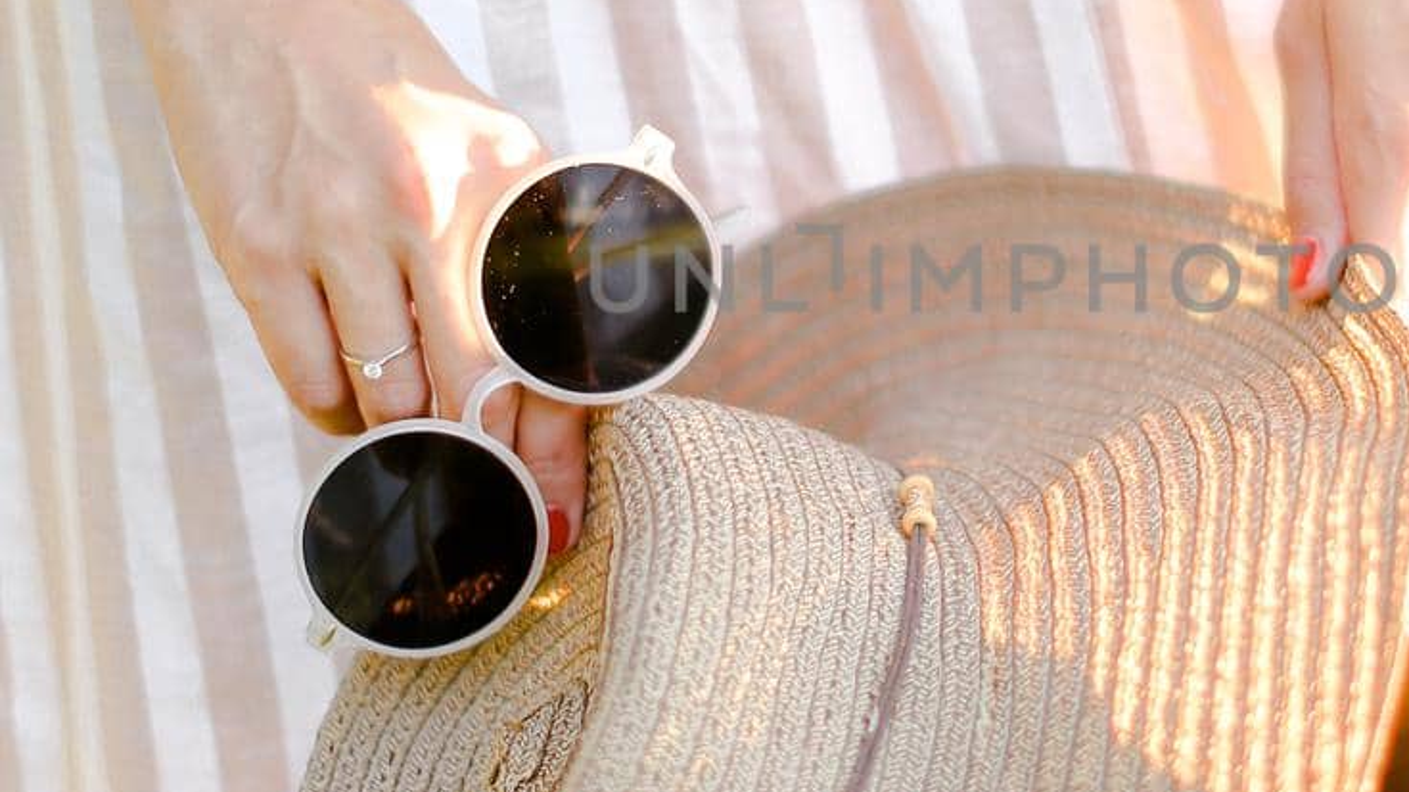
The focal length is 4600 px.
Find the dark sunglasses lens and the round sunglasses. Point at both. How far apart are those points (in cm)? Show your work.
Dark sunglasses lens: pixel (599, 279), depth ≈ 109.9 cm
Round sunglasses: pixel (551, 334), depth ≈ 110.0 cm
Gap in the image plane ≈ 1.8 cm
Depth gap = 110.0 - 109.9 = 0.1 cm
Distance = √(gap in the image plane² + depth gap²) = √(1.8² + 0.1²) = 1.8 cm
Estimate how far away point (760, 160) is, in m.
1.260
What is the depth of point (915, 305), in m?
1.237
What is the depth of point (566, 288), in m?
1.098
